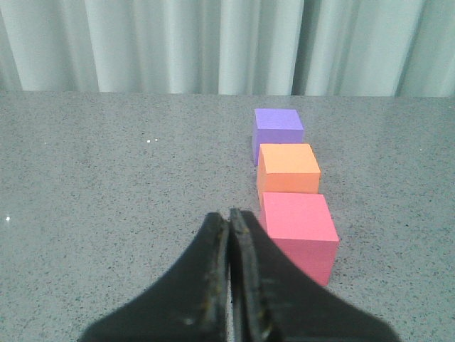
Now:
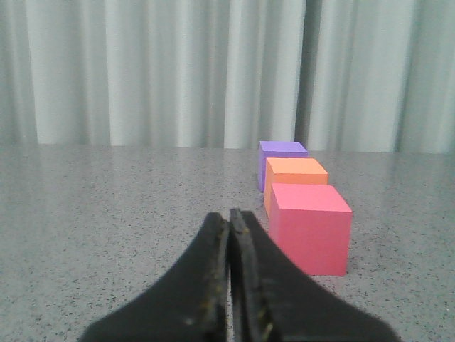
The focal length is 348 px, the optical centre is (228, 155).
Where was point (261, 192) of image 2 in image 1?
[255, 168]
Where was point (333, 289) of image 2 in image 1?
hidden
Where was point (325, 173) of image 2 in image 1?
[318, 171]
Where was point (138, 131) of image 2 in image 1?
[126, 75]
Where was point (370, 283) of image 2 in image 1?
[348, 294]
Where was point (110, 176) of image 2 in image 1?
[102, 144]
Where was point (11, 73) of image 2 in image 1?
out of view
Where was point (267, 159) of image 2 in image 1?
[261, 147]
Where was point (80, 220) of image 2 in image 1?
[76, 213]
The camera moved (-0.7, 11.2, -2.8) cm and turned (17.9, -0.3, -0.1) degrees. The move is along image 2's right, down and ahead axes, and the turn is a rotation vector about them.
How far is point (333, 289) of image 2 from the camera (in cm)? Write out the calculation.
In image 1: hidden, so can't triangulate
Depth ≈ 29.0 cm
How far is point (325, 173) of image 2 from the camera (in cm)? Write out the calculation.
In image 1: (318, 171)
Lens distortion: small
With the camera's turn undone = (318, 171) rotated by (-17.9, 0.3, 0.1) degrees = (326, 286)
Parallax in y = 286 - 173 = 113 px
Pixels from centre = 286 - 155 = 131 px
Depth = (focal length · move down - pixels from centre · move ahead) / parallax = (348 · 11.2 - 131 · (-2.8)) / 113 = (3897.6 - (-366.8)) / 113 = 4264.4 / 113 = 37.7 cm
